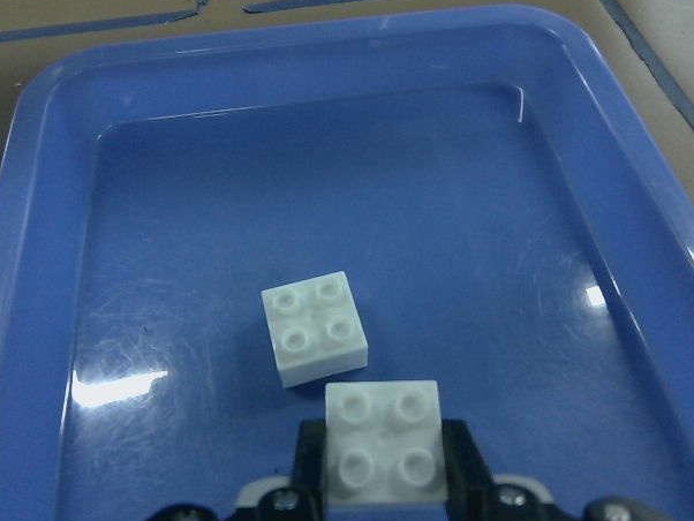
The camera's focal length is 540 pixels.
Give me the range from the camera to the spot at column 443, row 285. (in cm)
Approx. 21.9 centimeters
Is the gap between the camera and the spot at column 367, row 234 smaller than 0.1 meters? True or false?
False
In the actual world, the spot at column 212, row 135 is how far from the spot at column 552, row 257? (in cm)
Approx. 16.9 centimeters
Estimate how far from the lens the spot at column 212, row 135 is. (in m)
Approx. 0.265 meters
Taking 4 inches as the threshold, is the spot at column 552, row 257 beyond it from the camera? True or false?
True
